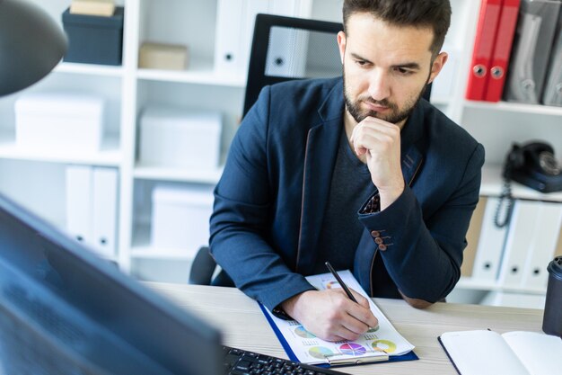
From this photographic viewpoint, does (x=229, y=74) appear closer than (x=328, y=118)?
No

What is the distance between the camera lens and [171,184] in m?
2.58

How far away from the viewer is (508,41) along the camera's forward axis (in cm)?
234

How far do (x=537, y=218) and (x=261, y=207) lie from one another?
4.75 feet

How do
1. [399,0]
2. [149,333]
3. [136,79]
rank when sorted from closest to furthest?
[149,333] < [399,0] < [136,79]

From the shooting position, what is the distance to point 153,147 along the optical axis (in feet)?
8.20

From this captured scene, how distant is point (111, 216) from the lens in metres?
2.51

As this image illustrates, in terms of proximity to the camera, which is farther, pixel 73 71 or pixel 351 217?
pixel 73 71

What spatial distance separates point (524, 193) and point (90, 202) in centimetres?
160

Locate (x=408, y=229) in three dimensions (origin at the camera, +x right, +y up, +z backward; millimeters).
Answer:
(244, -81, -1301)

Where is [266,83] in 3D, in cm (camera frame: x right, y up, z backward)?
(-4, 26, -171)

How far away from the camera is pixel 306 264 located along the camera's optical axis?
4.99 ft

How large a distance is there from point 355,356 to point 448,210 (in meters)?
0.48

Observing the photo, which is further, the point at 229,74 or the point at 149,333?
the point at 229,74

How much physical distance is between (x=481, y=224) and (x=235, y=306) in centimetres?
155

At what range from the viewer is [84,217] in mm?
2504

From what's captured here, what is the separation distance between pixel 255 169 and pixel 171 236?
1.15 m

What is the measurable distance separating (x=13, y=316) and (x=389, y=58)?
92 centimetres

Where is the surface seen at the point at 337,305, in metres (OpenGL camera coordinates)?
(0.10, -0.20, -1.17)

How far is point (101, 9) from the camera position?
2.31m

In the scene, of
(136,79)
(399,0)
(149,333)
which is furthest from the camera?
(136,79)

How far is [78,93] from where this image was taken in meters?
2.61

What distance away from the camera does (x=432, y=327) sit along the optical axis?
1.27 metres
